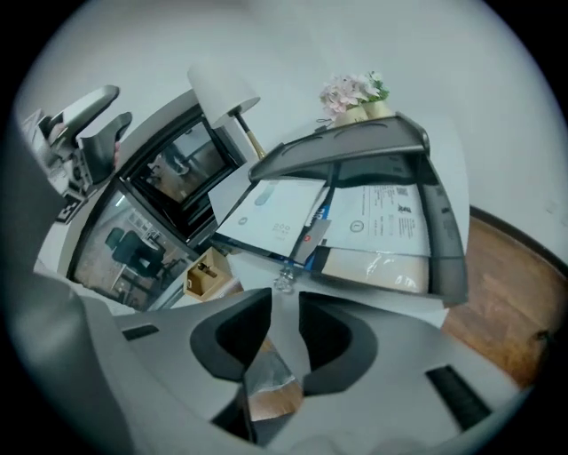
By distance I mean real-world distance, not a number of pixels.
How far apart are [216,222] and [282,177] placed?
1.17 metres

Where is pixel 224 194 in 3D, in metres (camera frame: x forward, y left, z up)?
(0.528, 0.259, 0.131)

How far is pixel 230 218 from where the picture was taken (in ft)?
0.56

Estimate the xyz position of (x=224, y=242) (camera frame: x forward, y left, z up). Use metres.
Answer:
(0.153, 0.073, -0.020)

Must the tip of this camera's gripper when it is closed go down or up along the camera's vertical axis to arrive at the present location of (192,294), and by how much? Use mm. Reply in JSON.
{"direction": "down", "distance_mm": 570}

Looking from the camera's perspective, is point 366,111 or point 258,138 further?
point 258,138

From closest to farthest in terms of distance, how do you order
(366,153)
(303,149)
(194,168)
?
(366,153) → (303,149) → (194,168)

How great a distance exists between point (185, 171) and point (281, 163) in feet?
5.62

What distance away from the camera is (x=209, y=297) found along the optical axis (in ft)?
3.54

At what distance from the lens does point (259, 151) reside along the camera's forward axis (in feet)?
1.21

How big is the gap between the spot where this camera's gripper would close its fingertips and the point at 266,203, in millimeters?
103

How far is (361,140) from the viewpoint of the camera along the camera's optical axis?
5.62 inches

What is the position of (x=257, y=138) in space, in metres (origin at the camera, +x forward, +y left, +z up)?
(0.819, 0.191, 0.599)

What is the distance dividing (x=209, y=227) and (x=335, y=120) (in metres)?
1.23

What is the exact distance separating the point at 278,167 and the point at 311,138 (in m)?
0.11

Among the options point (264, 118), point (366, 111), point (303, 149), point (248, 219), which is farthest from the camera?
point (264, 118)

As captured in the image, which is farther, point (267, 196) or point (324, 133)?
point (324, 133)

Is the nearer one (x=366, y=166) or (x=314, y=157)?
(x=366, y=166)

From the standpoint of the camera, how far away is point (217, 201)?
1.646 feet

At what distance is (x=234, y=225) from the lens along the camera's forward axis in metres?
0.16

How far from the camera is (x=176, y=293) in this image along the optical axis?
1289 mm

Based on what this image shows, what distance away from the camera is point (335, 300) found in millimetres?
83

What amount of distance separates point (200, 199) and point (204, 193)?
0.10m

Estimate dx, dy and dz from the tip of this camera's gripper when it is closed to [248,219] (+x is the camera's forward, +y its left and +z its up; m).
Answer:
(0.052, 0.039, 0.061)

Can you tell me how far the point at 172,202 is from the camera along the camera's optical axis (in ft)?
4.20

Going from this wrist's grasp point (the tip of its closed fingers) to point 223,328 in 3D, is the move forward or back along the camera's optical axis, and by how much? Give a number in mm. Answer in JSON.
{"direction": "back", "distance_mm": 51}

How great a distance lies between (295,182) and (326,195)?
45 mm
